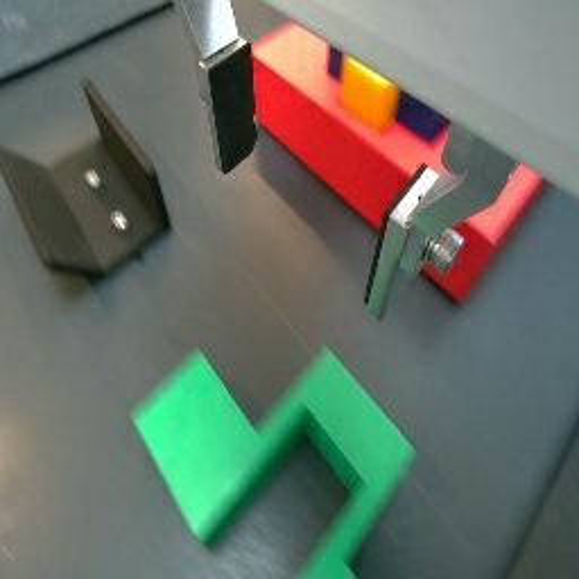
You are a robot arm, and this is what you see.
1. Depth-wise, which is further back, pixel (299, 510) or pixel (552, 365)?
Pixel (552, 365).
2. Give me the depth of pixel (324, 372).
Approx. 19.9 cm.
3. does pixel (236, 405) sit further than 38 cm away from the lens
Answer yes or no.
No.
4. distance from camera to pixel (376, 134)?
Approx. 25.5 cm.
5. Find the distance between pixel (46, 197) and the camera.
Approx. 27.7 cm.
